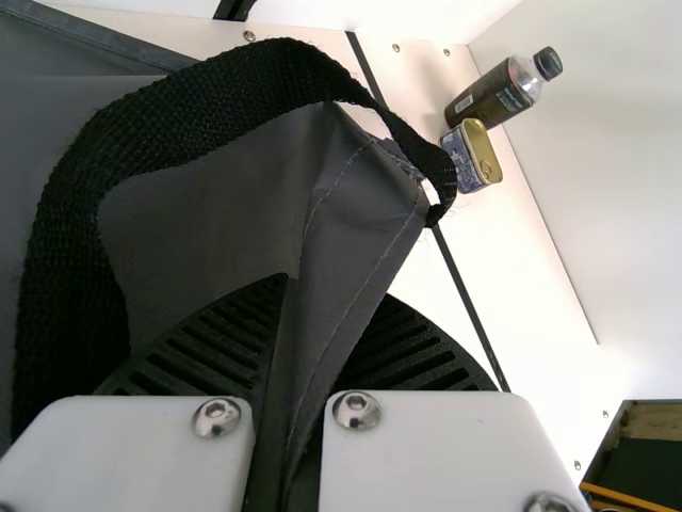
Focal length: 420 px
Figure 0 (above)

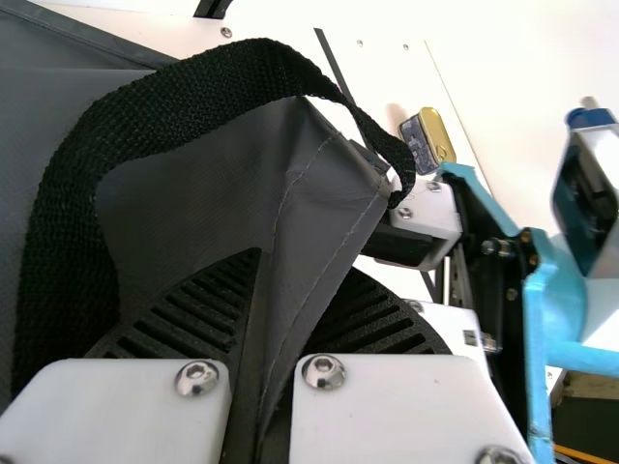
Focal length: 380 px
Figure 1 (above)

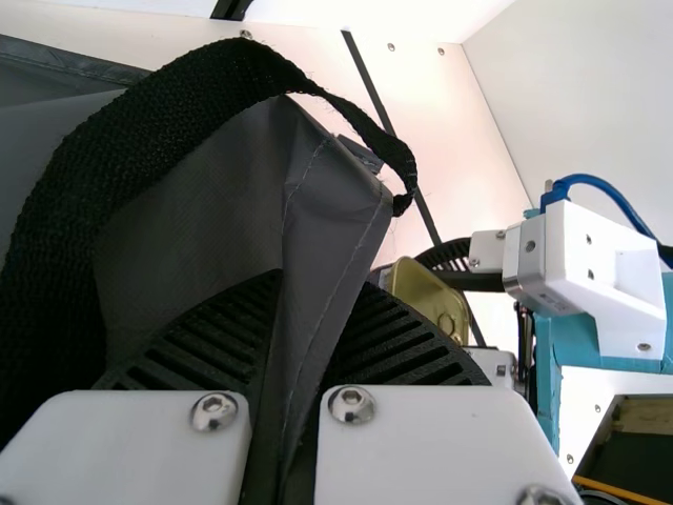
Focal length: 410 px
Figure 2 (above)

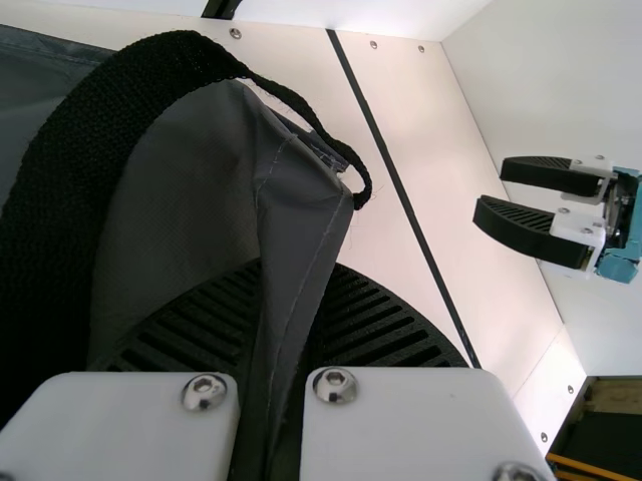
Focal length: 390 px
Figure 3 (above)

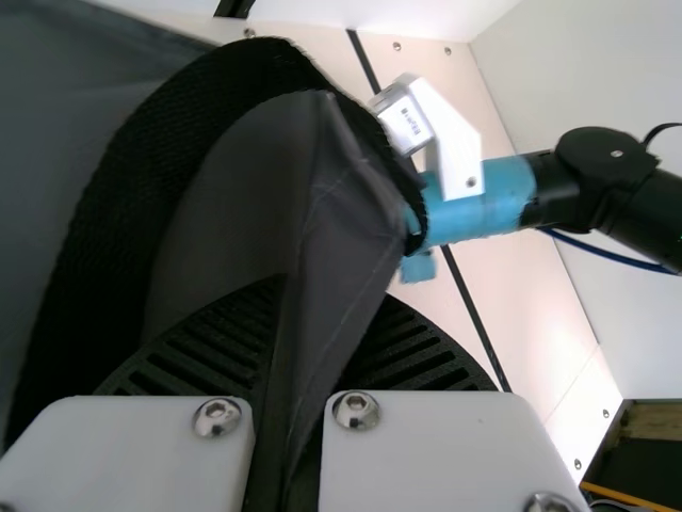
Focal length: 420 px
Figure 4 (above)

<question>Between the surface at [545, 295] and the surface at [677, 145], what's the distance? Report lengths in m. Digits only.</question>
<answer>0.275</answer>
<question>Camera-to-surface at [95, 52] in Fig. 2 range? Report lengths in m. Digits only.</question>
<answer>0.343</answer>
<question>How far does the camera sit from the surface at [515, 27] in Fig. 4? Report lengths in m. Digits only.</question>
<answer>0.681</answer>
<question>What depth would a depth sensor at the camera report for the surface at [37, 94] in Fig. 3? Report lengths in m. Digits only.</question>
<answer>0.275</answer>
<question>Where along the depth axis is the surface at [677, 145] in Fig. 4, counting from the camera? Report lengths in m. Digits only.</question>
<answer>0.571</answer>
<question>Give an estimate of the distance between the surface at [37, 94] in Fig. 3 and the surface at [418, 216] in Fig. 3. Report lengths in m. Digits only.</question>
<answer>0.448</answer>
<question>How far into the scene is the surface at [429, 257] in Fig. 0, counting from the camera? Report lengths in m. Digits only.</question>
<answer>0.520</answer>
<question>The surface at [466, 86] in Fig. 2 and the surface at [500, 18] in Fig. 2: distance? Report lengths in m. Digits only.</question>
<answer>0.122</answer>
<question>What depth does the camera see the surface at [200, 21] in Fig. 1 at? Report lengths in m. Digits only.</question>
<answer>0.428</answer>
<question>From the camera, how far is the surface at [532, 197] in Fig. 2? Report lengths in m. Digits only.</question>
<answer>0.731</answer>
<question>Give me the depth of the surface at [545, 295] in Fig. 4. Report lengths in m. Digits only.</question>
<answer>0.669</answer>
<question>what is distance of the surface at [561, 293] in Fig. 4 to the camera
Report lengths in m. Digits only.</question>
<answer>0.703</answer>
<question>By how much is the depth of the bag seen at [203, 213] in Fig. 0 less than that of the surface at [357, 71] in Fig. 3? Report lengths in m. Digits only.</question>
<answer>0.247</answer>
